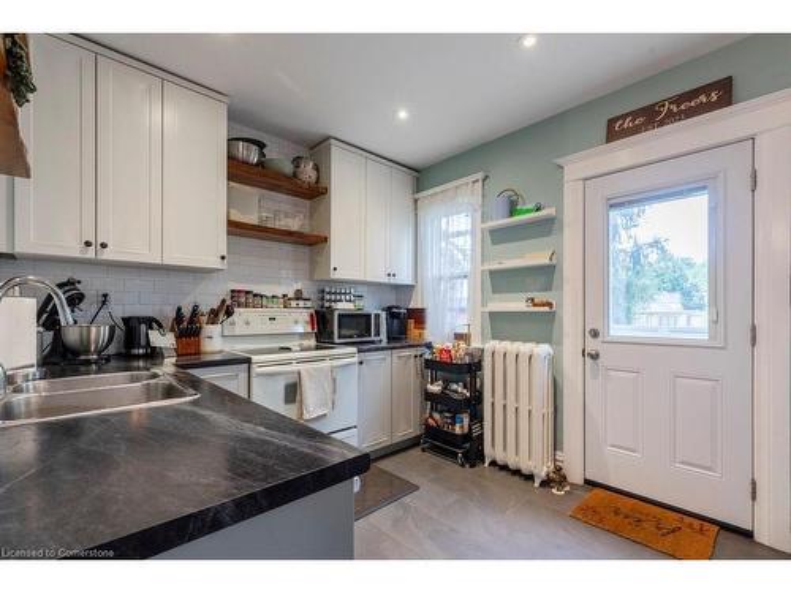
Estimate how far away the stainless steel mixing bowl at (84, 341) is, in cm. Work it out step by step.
Edge pixels: (60, 334), (115, 334)
Physical size ≈ 26.8 cm
Size in the image = 115 - 60 = 55 px
Focal length ≈ 360 px
Depth = focal length · physical size / size in the image = 360 · 26.8 / 55 = 175.4 cm
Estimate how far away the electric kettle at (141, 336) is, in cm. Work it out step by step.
Edge pixels: (122, 328), (164, 328)
Physical size ≈ 24.6 cm
Size in the image = 164 - 122 = 42 px
Depth = focal length · physical size / size in the image = 360 · 24.6 / 42 = 210.9 cm
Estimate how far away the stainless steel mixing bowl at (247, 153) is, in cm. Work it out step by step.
Edge pixels: (227, 146), (265, 154)
Physical size ≈ 27.7 cm
Size in the image = √((265 - 227)² + (154 - 146)²) = 39 px
Depth = focal length · physical size / size in the image = 360 · 27.7 / 39 = 255.7 cm
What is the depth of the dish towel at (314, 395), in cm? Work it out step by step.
Edge pixels: (315, 364), (317, 418)
Physical size ≈ 36.4 cm
Size in the image = √((317 - 315)² + (418 - 364)²) = 54 px
Depth = focal length · physical size / size in the image = 360 · 36.4 / 54 = 242.7 cm
